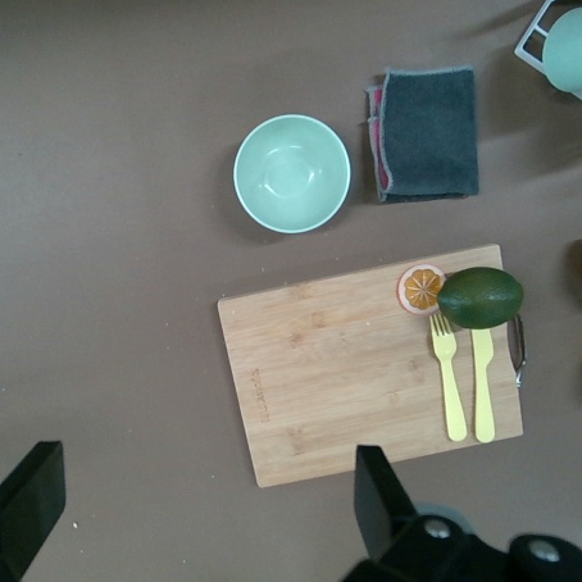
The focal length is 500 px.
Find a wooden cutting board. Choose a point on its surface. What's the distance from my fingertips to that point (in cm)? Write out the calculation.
Where the fingertips would meet: at (214, 457), depth ≈ 16.4 cm
Wooden cutting board: at (336, 369), depth ≈ 58.1 cm
Forward = object depth − fingertip depth = 58.1 − 16.4 = 41.7 cm
Right of the fingertips ≈ 11.6 cm
Down from the fingertips ≈ 4.9 cm
Distance = √(forward² + right² + down²) = √(41.7² + 11.6² + 4.9²) = 43.6 cm
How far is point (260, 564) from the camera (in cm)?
62.9
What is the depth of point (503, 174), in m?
0.563
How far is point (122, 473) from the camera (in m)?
0.613
